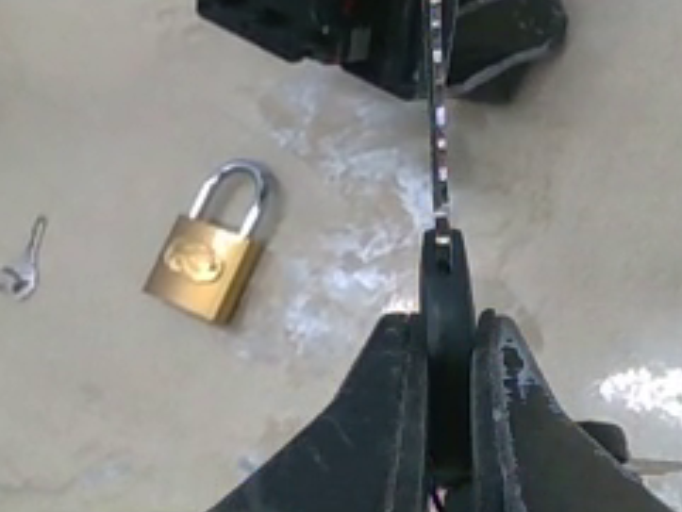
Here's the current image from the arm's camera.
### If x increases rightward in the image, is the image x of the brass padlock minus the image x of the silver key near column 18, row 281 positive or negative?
positive

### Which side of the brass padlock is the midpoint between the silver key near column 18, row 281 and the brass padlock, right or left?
left

